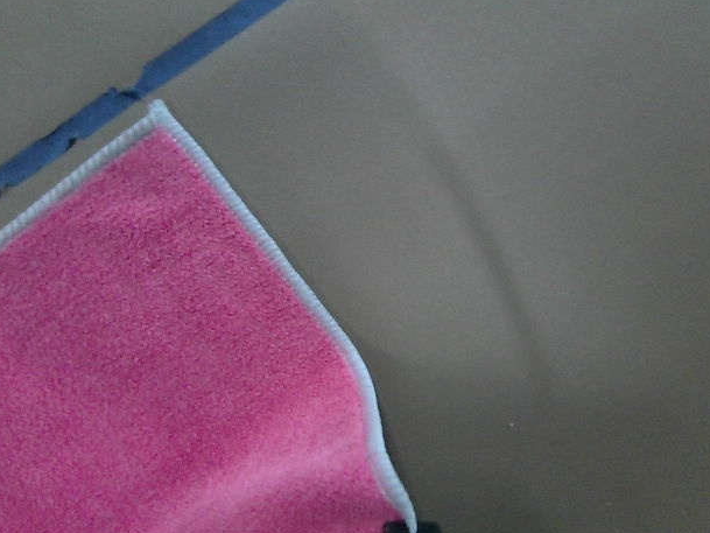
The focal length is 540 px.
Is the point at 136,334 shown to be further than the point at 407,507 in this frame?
Yes

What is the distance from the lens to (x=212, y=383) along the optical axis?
0.228m

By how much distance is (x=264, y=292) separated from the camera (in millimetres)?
224

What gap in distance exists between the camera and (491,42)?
0.209m

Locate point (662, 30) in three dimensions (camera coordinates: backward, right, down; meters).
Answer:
(-0.206, 0.120, -0.092)

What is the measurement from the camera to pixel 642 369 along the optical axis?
0.728 feet

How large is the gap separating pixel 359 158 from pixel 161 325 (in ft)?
0.353

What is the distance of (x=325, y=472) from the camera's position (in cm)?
20.6

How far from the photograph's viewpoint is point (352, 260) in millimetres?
222

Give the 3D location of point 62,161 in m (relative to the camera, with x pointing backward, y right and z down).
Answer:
(-0.220, -0.119, -0.043)

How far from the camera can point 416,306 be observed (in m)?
0.223

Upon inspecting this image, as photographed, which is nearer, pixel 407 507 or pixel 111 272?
pixel 407 507

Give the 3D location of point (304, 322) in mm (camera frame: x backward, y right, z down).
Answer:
(-225, -21, 23)

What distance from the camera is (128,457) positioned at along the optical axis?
9.12 inches

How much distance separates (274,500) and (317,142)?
142 mm

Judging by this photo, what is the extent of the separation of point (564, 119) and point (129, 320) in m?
0.195

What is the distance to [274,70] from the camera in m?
0.213

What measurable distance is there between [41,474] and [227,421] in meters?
0.085

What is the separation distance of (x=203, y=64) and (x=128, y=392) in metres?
0.139

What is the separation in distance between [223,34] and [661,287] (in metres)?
0.203
